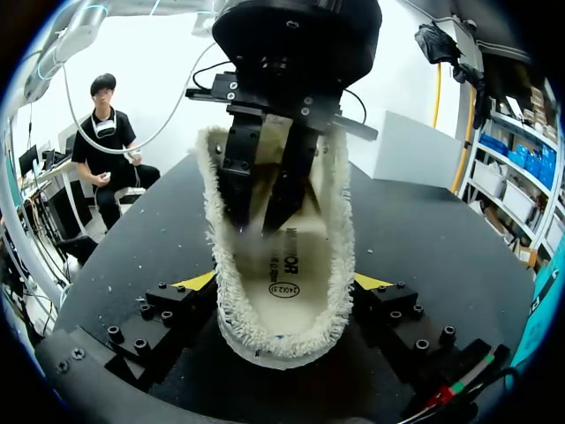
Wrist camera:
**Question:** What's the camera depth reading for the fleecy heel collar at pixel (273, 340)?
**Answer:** approximately 2.5 in

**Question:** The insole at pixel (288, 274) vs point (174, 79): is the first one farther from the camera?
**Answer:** no

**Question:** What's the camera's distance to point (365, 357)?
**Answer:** approximately 3.1 in

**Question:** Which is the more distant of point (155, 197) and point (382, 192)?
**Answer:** point (382, 192)

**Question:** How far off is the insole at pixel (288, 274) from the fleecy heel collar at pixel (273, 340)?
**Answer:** approximately 2.0 in

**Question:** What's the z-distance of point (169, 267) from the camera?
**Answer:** approximately 5.0 in

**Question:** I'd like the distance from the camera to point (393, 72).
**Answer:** approximately 43.4 in

